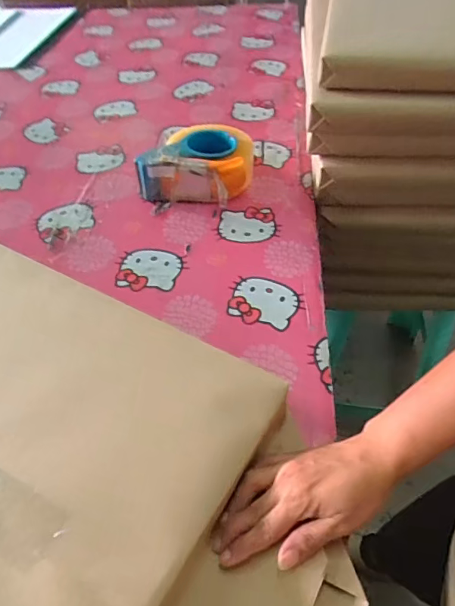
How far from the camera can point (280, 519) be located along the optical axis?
0.357 metres

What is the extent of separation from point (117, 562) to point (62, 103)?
2.712 ft

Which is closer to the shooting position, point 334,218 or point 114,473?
point 114,473

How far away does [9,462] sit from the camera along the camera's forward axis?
377 mm

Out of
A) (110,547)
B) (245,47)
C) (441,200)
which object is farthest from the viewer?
(245,47)

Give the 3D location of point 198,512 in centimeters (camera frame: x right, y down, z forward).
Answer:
(-2.3, 16.4, 36.2)

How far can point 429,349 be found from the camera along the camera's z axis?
1.080 m

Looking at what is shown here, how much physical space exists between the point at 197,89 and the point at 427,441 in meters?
0.785

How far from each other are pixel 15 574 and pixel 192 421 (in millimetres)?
167

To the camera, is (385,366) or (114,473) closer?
(114,473)

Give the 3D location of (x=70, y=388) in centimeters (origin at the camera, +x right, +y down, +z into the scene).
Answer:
(-14.1, 7.7, 41.6)

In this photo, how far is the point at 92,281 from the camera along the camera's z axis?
0.583 metres

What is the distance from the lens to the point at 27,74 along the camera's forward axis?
3.285 ft

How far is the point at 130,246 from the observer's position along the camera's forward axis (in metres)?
0.620

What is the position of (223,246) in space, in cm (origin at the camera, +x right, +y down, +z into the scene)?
(-0.5, -7.5, 61.6)

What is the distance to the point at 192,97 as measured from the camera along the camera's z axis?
89.6cm

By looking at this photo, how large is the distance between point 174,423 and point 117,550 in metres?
0.103

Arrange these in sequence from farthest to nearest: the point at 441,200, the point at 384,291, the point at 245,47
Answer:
the point at 245,47 → the point at 384,291 → the point at 441,200

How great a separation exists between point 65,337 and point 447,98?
495mm

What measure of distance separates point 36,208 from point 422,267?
2.025 feet

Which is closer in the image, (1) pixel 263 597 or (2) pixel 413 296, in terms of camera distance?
(1) pixel 263 597

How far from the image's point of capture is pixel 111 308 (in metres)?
0.479

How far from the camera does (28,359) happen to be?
0.435 meters
